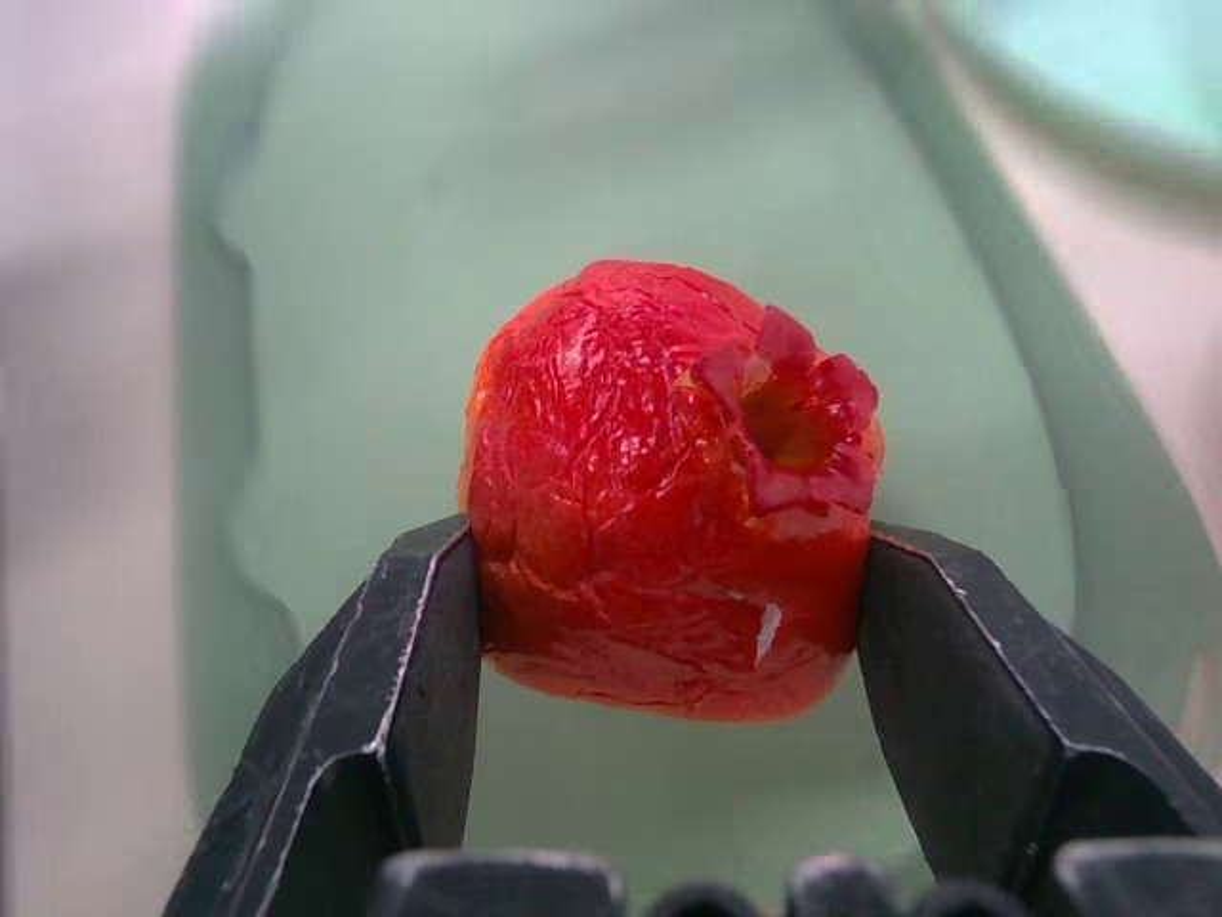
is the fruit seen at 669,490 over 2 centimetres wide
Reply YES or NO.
YES.
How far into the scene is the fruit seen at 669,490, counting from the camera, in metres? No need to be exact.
About 0.08 metres.
